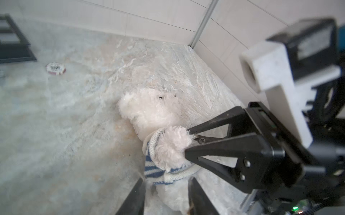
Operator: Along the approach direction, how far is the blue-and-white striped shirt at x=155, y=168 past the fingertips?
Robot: Approximately 5.9 centimeters.
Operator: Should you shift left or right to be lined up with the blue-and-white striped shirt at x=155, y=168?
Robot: Left.
